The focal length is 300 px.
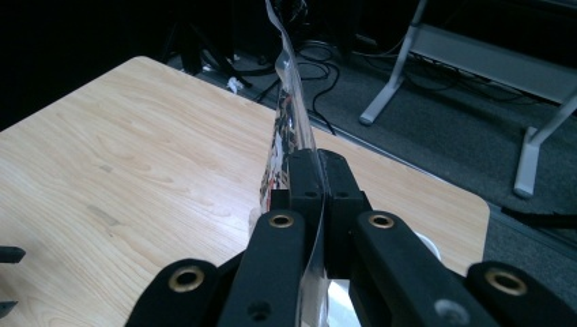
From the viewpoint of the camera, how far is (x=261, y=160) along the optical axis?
0.51 meters

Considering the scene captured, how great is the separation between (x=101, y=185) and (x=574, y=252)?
4.883ft

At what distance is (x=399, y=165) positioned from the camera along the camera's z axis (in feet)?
1.66

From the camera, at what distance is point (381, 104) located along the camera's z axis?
1.51 metres

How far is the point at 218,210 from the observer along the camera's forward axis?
0.44 meters

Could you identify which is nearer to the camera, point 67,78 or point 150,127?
point 150,127

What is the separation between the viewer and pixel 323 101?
1.54 m

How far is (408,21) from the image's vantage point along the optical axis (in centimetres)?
168.2

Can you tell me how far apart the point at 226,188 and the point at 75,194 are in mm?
231

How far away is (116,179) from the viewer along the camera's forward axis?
1.547ft

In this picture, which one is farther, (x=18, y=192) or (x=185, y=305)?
(x=18, y=192)

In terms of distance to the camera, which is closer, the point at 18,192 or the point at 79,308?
the point at 79,308

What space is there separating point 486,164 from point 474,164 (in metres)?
0.06

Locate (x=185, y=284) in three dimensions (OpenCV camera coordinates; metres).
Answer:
(-0.020, 0.023, 0.057)

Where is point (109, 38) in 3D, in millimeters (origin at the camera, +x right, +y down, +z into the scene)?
(-719, -502, 1184)

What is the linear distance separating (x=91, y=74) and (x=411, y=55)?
66.87 inches

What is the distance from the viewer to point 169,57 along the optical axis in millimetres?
1512

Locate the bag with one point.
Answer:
(289, 123)
